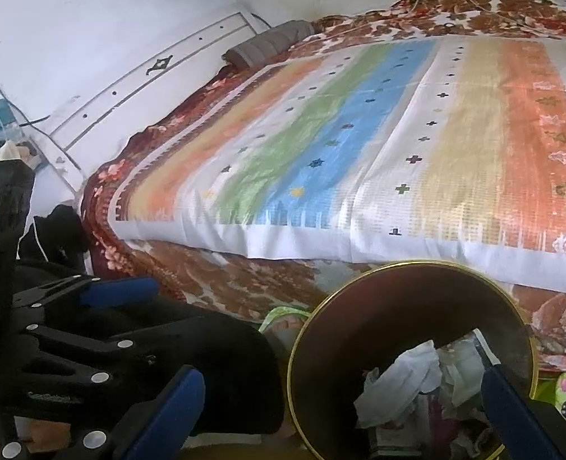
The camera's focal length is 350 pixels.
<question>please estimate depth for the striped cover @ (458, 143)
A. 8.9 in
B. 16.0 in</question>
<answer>B</answer>
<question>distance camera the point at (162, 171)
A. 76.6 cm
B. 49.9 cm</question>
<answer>A</answer>
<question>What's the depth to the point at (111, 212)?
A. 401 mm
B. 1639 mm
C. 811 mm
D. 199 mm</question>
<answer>C</answer>
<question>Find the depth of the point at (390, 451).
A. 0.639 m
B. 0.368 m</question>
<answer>B</answer>
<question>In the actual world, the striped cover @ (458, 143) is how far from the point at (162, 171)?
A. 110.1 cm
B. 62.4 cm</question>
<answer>B</answer>
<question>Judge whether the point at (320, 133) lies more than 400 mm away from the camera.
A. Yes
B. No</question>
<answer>A</answer>
